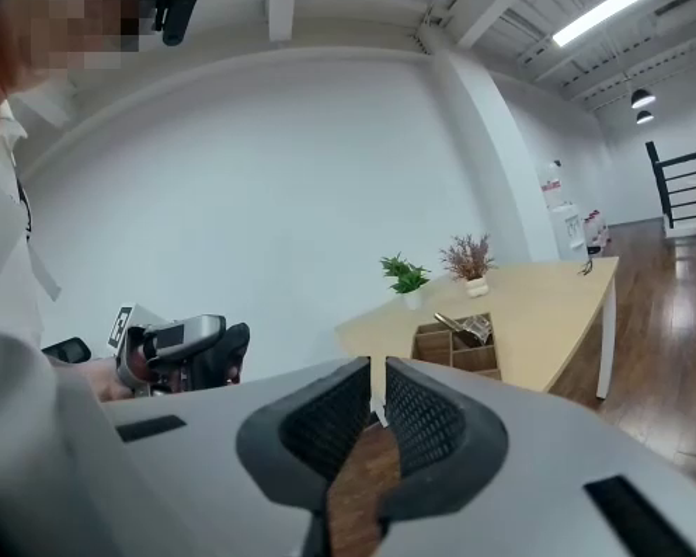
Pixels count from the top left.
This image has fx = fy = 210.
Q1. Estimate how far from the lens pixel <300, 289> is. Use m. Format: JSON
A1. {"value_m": 1.175}

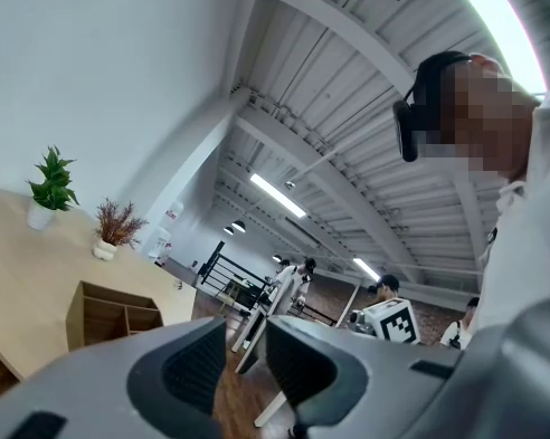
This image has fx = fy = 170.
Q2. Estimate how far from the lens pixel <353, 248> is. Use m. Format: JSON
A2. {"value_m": 4.551}

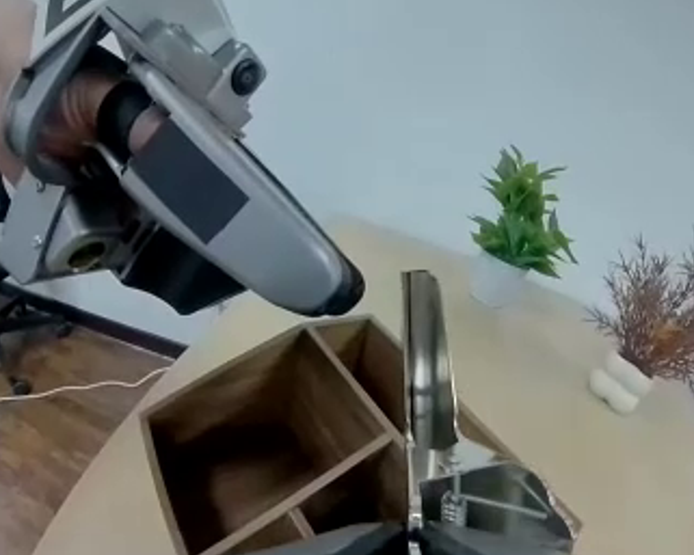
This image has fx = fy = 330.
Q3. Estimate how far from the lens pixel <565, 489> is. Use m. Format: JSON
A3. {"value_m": 0.239}

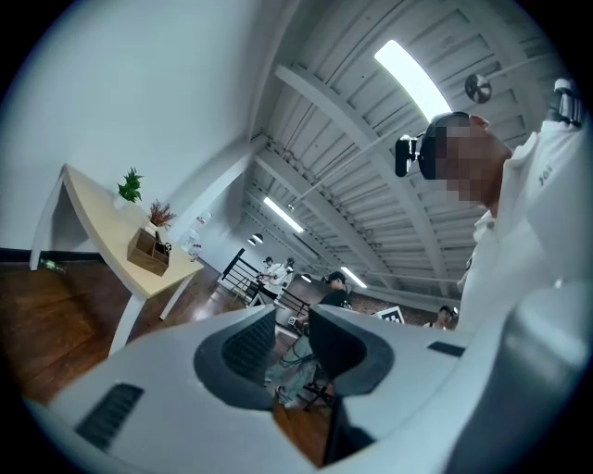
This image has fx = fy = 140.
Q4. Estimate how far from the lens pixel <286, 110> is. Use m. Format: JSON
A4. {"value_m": 1.639}

